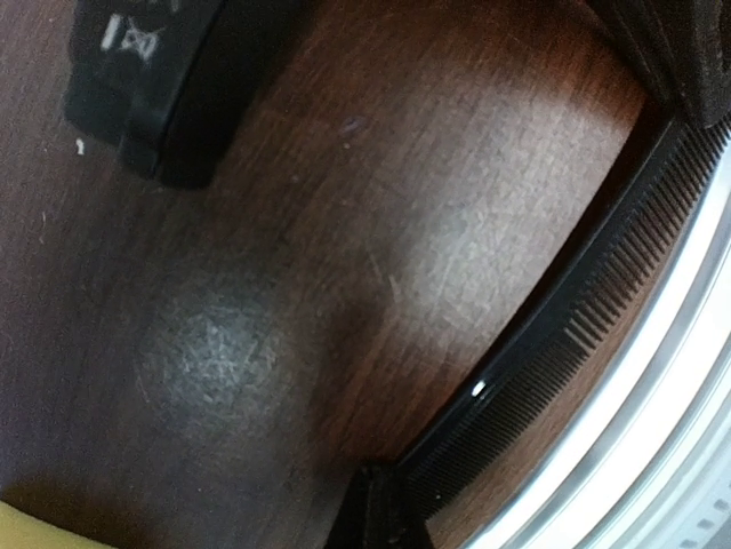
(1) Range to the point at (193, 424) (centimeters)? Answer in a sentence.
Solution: In this image, the depth of the point at (193, 424) is roughly 9.3 cm.
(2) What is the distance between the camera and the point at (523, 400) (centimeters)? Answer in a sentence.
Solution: The camera depth at the point at (523, 400) is 9.0 cm.
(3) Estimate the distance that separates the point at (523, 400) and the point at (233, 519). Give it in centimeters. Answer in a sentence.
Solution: distance from the point at (523, 400) to the point at (233, 519) is roughly 9.4 cm
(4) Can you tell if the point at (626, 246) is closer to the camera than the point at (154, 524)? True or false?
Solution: True
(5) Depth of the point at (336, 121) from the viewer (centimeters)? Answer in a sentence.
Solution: In camera coordinates, the point at (336, 121) has a depth of 7.9 cm.
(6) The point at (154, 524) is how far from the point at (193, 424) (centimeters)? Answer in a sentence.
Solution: The point at (193, 424) and the point at (154, 524) are 5.3 cm apart.
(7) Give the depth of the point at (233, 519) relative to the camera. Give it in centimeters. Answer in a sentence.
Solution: In camera coordinates, the point at (233, 519) has a depth of 10.0 cm.
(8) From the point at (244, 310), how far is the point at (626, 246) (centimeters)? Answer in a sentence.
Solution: distance from the point at (244, 310) to the point at (626, 246) is roughly 9.4 cm
